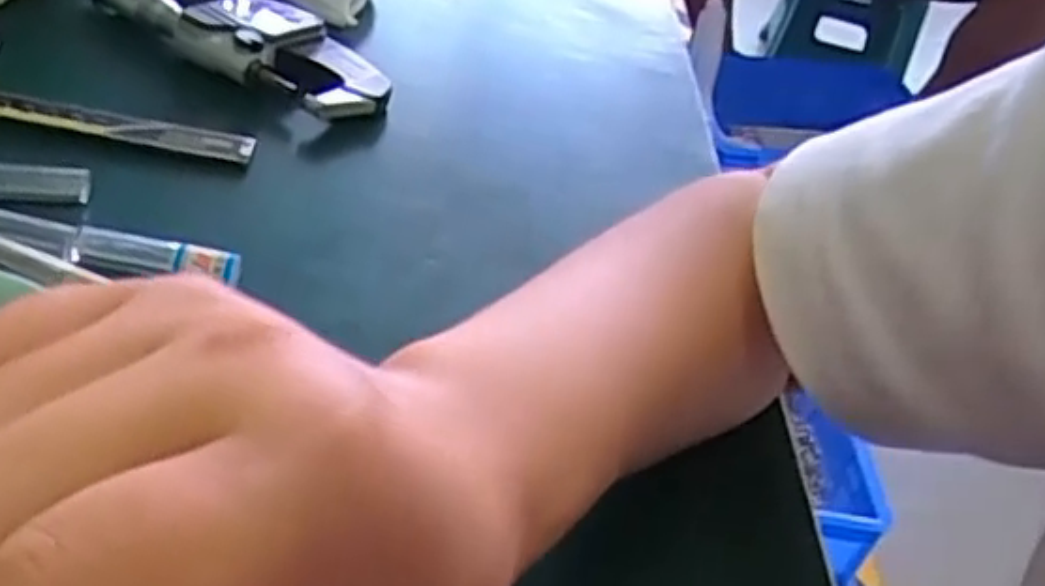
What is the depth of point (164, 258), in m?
0.376
